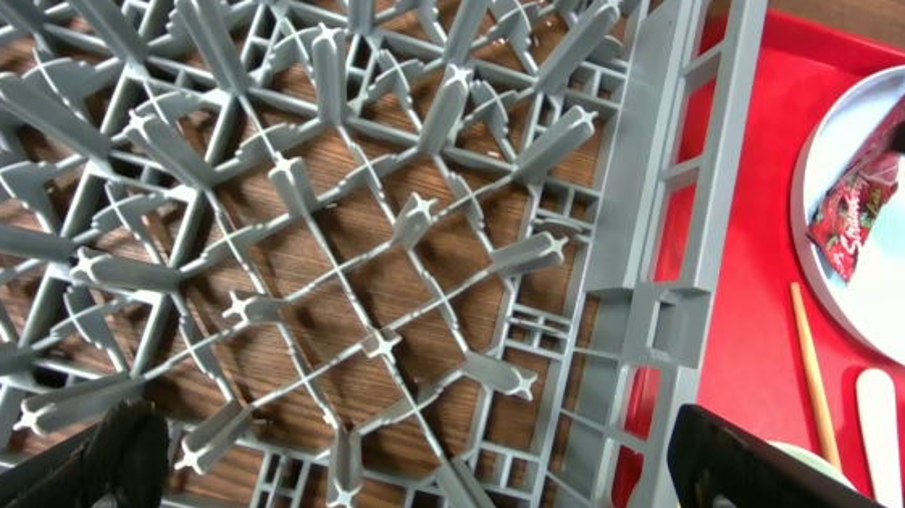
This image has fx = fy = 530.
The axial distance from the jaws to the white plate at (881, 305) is one hundred ninety millimetres.
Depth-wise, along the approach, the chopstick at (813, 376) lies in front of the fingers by one hundred sixty-three millimetres.
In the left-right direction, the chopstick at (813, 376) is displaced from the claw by two hundred twenty-five millimetres right.
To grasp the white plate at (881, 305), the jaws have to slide right.
